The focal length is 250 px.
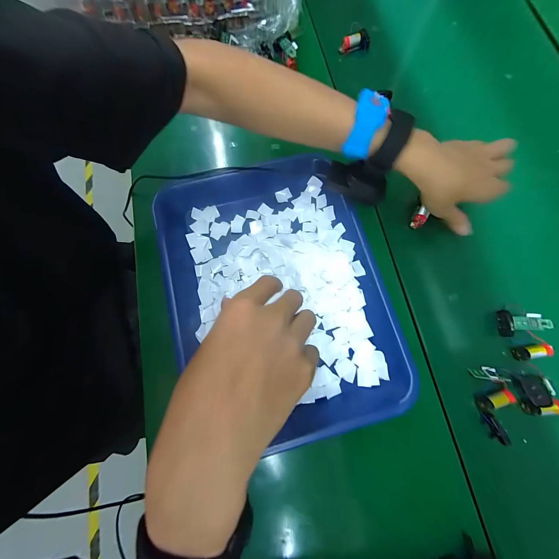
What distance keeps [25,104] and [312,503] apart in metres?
0.50

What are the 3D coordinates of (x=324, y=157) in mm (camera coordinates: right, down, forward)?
(62, -167, 343)

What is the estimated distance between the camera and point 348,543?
28.8cm

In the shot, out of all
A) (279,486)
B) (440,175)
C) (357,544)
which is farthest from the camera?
(279,486)

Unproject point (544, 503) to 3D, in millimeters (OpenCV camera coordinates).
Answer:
(451, 380, 423)

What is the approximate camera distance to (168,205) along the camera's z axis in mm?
333

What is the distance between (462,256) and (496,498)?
0.44 m

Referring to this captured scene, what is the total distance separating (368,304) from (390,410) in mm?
117

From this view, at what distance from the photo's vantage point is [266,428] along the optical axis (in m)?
0.13

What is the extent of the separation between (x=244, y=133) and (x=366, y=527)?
55.2cm

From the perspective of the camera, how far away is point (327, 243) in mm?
333

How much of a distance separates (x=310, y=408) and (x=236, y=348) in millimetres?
185

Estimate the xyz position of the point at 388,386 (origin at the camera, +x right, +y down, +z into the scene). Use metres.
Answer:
(0.125, 0.123, 0.285)

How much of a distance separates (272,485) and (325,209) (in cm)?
40.0

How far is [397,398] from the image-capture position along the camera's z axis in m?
0.27

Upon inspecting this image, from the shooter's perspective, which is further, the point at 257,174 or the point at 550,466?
the point at 550,466

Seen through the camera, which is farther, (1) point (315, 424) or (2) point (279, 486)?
(2) point (279, 486)

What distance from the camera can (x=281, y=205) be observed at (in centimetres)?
35.5

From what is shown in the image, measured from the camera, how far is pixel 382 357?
0.980ft

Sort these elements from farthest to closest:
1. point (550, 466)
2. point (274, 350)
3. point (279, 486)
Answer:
point (550, 466) → point (279, 486) → point (274, 350)

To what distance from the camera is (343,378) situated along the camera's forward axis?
0.30 metres

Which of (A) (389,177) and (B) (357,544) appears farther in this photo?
(A) (389,177)

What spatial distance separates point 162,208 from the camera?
0.33 meters
